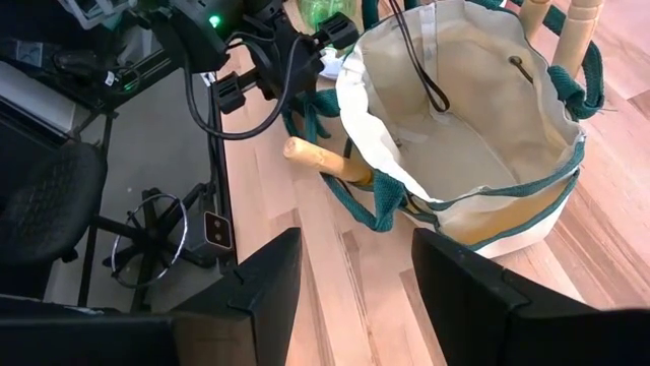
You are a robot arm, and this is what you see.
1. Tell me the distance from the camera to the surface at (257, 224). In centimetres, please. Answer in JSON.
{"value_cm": 42.7}
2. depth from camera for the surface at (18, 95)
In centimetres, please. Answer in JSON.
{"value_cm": 235.2}
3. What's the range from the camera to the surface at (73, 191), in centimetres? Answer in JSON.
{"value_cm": 115.7}
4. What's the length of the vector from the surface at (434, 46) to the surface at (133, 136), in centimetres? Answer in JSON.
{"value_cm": 246.2}
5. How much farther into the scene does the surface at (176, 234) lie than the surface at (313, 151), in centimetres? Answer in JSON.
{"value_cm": 140.6}
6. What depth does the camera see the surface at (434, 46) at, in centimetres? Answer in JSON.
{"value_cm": 29.0}
